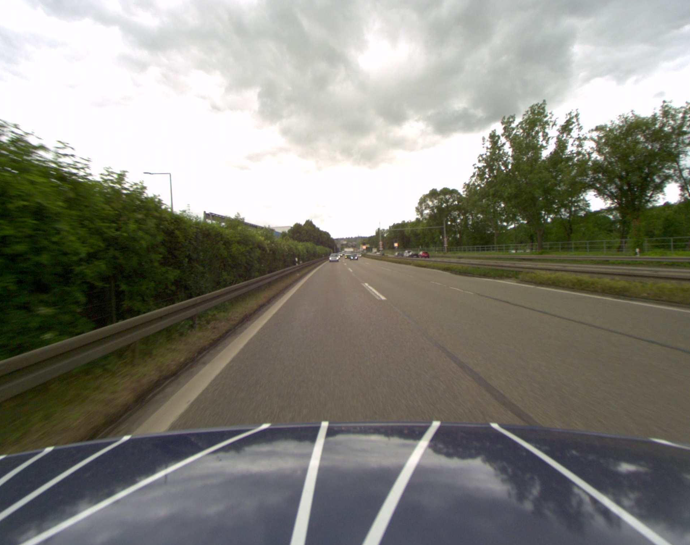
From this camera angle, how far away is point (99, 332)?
5010mm

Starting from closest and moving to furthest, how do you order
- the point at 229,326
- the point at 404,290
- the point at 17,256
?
the point at 17,256
the point at 229,326
the point at 404,290

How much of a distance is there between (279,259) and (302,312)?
10.1 metres

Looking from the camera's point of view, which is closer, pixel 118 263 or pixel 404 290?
pixel 118 263

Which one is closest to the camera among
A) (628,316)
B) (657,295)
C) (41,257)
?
(41,257)

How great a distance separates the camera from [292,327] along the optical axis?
25.3 ft

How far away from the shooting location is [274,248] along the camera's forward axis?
17596 mm

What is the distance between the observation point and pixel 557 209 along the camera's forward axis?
37204 mm

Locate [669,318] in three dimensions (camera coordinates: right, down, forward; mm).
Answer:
(7626, 1054, 8354)

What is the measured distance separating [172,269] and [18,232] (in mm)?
3958

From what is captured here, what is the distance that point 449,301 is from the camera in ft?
36.3

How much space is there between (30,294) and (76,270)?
58cm

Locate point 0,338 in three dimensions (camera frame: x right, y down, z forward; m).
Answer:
(-3.36, 0.64, 3.04)

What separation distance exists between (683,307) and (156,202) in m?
12.9

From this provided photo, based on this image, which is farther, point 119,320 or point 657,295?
point 657,295

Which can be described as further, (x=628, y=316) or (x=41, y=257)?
(x=628, y=316)

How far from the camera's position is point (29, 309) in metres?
3.69

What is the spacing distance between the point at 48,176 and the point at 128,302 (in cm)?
224

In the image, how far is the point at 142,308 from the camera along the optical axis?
5733mm

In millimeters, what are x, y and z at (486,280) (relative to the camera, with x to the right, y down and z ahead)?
(7686, 421, 18631)

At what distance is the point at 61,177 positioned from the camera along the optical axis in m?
4.02

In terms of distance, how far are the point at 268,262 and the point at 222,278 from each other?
6621 millimetres

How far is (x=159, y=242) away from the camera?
5747mm
